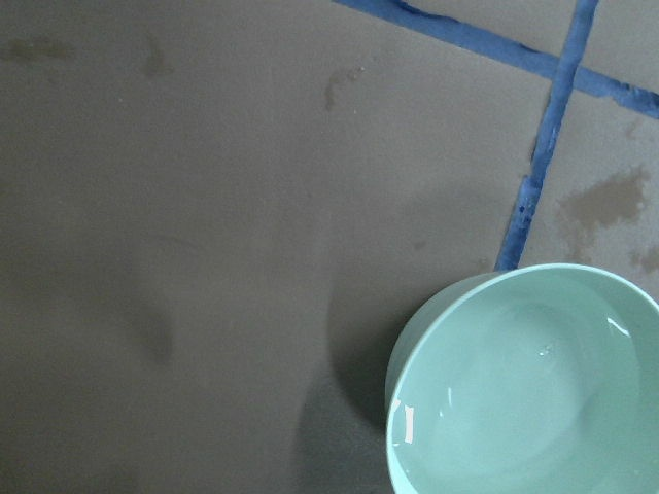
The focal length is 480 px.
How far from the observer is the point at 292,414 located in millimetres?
205

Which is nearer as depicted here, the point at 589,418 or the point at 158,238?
the point at 158,238

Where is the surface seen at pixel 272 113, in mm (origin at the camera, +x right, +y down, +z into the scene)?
(-23, -54, 188)

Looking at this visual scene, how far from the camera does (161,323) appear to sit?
0.632ft

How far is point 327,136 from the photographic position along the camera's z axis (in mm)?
193

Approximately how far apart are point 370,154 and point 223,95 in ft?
0.204

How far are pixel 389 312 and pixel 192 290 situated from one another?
0.083m

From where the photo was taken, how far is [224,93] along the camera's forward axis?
0.607 ft

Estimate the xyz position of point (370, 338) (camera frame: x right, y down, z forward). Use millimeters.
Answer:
(17, 38, 206)

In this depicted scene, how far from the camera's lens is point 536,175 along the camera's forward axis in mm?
208

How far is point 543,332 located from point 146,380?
0.552ft

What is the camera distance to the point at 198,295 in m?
0.193

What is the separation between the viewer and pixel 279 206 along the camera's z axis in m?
0.193

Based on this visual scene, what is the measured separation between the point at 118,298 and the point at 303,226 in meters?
0.078

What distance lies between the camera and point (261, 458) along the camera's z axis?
0.675ft

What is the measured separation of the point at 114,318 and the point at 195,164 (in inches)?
2.71

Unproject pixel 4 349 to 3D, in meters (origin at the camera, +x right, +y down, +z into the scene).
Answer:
(-0.126, 0.039, 0.185)

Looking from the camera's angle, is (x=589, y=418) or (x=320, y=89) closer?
(x=320, y=89)

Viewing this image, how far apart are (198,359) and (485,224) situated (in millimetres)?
134

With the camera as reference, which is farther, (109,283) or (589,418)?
(589,418)

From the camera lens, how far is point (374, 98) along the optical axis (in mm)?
193
